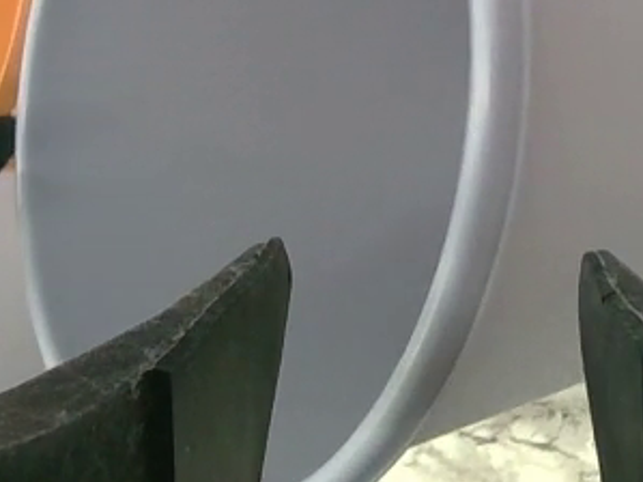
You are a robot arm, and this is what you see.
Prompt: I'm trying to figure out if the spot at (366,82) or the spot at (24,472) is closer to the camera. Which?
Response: The spot at (24,472).

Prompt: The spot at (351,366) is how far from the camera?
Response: About 12.5 inches.

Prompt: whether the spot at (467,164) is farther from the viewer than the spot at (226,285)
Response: Yes.

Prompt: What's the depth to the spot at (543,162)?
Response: About 7.3 inches.

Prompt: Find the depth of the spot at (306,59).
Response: About 14.7 inches.

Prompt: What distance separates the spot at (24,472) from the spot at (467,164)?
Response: About 4.6 inches.

